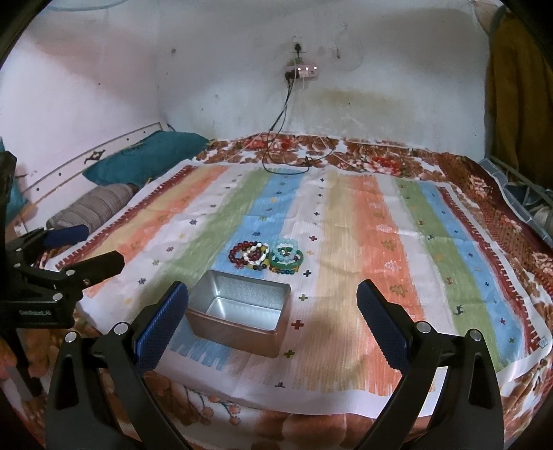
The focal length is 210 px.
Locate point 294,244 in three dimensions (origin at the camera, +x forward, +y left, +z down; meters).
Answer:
(0.476, -0.042, 0.042)

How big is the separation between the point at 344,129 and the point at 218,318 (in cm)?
107.2

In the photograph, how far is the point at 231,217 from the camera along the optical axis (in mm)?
586

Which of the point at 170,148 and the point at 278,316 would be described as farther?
the point at 170,148

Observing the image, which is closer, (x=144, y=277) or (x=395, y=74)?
(x=144, y=277)

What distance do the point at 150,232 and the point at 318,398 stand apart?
562 millimetres

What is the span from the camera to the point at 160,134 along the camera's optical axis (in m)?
1.09

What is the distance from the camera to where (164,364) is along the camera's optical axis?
0.755 feet

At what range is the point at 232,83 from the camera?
1000mm

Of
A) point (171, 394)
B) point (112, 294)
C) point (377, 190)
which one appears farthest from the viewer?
point (377, 190)

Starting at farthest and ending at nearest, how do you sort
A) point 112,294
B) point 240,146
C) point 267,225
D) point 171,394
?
1. point 240,146
2. point 267,225
3. point 112,294
4. point 171,394

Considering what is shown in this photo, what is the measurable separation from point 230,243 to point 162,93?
4.330ft

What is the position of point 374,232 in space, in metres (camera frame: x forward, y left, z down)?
(0.501, -0.249, 0.015)

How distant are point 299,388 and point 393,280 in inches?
10.97

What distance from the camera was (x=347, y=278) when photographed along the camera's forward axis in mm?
386

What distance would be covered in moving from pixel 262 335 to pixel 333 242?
29.6cm

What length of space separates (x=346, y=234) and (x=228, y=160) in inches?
28.65

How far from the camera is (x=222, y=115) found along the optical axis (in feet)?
3.69

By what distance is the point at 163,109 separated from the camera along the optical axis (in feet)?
3.83

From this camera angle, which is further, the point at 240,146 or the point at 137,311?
the point at 240,146

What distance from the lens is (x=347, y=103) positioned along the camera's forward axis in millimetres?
919

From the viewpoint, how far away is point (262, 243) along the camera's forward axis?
488mm

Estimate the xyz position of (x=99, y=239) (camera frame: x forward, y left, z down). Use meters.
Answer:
(0.508, 0.567, 0.041)
